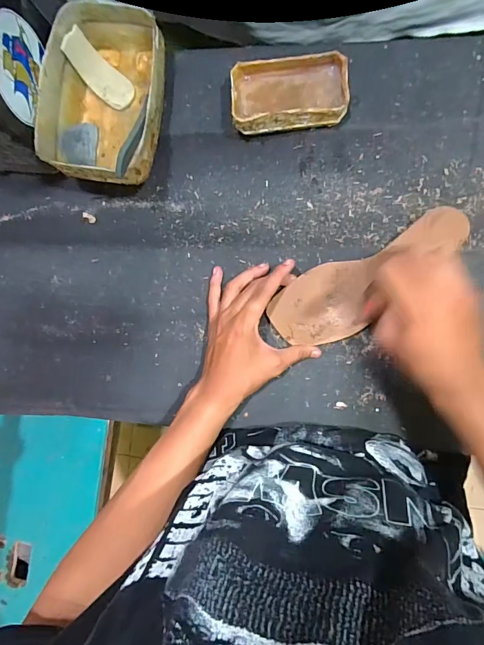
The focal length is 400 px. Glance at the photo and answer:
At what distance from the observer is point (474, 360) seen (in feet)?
1.119

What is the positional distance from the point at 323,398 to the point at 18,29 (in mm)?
515

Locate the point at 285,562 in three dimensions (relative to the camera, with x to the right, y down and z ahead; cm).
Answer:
(2.8, 15.3, 25.7)

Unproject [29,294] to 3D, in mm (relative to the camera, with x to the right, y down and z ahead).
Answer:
(-276, -36, 526)

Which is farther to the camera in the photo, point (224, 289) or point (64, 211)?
point (64, 211)

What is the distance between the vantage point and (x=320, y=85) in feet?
1.501

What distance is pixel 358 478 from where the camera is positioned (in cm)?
34.1

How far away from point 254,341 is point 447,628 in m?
0.280

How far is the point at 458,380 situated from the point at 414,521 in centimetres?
12.1

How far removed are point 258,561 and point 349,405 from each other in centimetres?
25.2

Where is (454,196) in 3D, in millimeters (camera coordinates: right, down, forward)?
(254, -151, 484)

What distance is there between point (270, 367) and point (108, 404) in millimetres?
219

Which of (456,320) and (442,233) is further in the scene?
(442,233)

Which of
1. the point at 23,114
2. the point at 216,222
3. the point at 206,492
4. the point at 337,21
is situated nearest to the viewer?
the point at 206,492

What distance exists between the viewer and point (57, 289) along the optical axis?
520 mm

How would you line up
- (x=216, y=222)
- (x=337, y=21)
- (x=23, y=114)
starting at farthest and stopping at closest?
(x=337, y=21)
(x=216, y=222)
(x=23, y=114)

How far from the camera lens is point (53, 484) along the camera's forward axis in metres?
0.843

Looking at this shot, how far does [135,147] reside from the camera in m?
0.431

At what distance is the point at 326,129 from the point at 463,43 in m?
0.176

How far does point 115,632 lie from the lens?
0.217 meters

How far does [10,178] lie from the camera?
559mm

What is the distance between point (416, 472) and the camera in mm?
412

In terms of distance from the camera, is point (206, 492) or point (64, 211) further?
point (64, 211)
